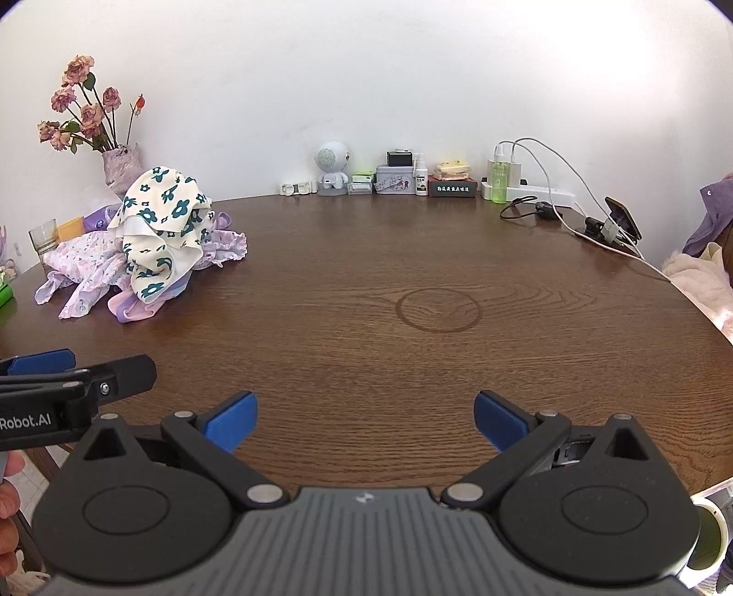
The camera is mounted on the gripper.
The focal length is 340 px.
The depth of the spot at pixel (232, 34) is 0.63 metres.
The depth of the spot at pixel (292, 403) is 0.21 metres.
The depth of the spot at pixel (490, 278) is 0.35 metres.
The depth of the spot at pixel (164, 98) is 0.73 metres.
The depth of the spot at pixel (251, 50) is 0.65 metres.
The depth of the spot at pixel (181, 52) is 0.65 metres.
